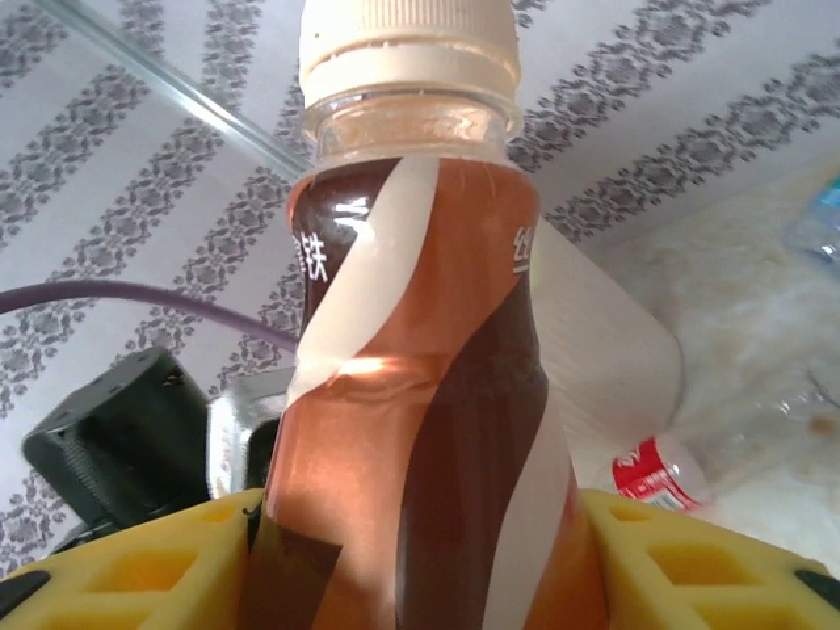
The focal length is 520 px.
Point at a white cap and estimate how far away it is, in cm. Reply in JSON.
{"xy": [436, 45], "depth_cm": 7.6}
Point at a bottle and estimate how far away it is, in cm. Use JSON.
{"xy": [782, 416], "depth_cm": 38.7}
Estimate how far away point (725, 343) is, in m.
0.483
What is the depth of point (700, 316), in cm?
52.9
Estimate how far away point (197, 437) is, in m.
0.224
